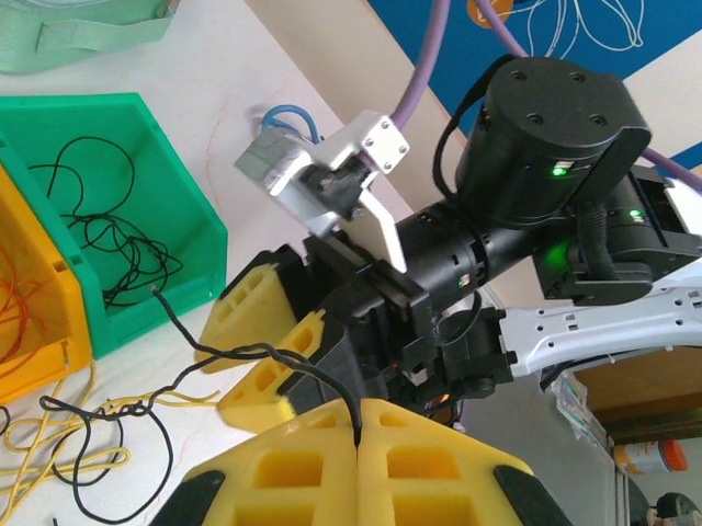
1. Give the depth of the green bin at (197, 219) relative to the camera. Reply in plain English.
From where the picture was taken, the green bin at (197, 219) is about 0.360 metres away.
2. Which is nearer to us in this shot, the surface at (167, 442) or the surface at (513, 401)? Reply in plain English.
From the camera's viewpoint, the closer of the surface at (167, 442) and the surface at (513, 401) is the surface at (167, 442).
